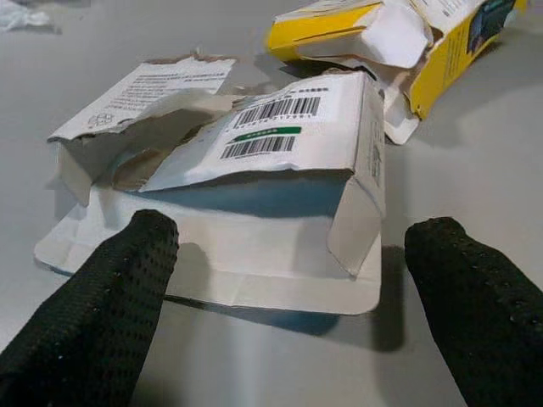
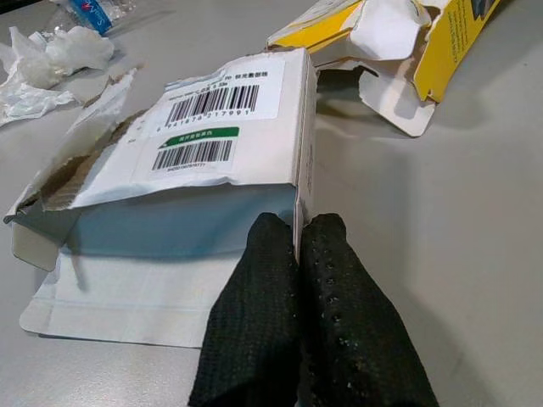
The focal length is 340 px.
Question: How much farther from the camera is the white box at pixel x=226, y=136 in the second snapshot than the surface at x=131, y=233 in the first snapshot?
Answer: 3 centimeters.

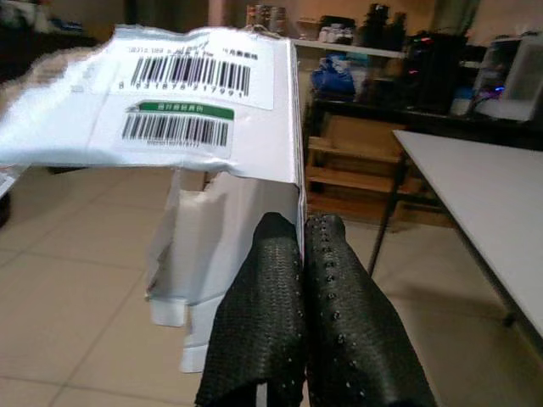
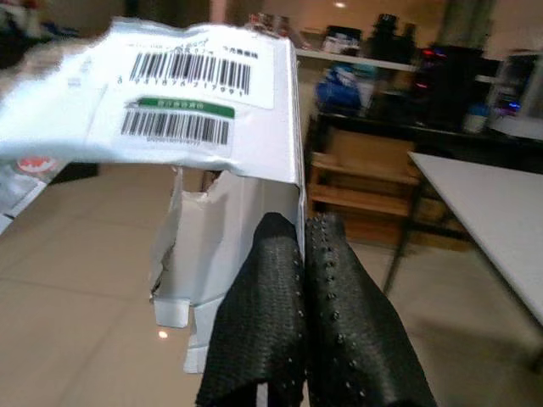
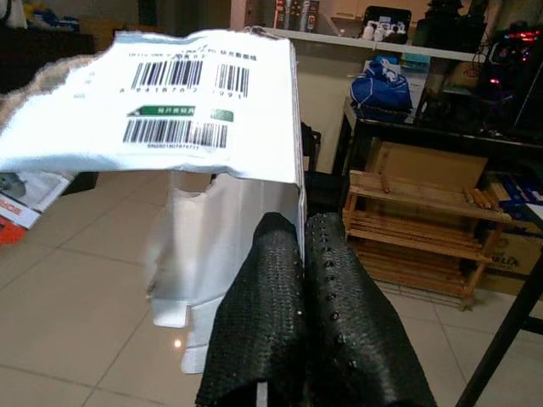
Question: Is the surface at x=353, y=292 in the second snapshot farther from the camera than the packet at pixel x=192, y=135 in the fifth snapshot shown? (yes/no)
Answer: No.

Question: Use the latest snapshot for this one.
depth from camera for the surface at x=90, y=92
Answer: 11 centimeters.

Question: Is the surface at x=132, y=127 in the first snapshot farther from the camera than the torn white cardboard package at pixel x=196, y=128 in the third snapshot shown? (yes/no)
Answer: Yes.

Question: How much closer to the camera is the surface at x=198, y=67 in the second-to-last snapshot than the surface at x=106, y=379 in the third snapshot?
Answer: 76 centimeters.

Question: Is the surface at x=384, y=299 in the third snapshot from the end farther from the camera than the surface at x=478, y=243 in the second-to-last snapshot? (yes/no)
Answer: No.

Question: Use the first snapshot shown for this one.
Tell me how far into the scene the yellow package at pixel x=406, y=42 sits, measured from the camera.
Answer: 13 centimeters.

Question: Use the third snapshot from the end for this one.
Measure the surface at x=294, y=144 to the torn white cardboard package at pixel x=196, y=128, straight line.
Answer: 3 centimeters.

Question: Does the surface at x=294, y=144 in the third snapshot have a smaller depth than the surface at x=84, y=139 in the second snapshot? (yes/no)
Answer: Yes.

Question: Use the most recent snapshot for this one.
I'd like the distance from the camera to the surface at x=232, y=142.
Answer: 10 centimeters.

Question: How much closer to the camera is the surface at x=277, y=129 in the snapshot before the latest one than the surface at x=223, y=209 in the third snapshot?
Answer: 5 centimeters.

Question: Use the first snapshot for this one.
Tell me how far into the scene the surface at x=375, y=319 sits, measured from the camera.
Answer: 9 centimeters.

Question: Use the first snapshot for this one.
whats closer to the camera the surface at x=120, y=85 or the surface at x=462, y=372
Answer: The surface at x=462, y=372.

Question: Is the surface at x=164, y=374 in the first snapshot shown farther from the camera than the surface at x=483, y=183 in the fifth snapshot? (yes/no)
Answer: No.

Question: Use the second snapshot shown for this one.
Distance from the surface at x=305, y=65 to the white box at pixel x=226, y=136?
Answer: 4 centimeters.

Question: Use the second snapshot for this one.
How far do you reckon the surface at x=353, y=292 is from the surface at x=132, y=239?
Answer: 9 centimeters.

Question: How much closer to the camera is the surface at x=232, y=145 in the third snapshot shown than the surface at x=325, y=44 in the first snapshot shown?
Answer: 6 centimeters.

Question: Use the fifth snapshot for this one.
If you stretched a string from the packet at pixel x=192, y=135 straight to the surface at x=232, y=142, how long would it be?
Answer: 1 centimeter.

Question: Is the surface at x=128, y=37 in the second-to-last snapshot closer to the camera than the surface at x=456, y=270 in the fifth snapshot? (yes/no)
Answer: Yes.

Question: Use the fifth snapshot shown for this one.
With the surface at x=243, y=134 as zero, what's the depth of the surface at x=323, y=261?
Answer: -3 centimeters.

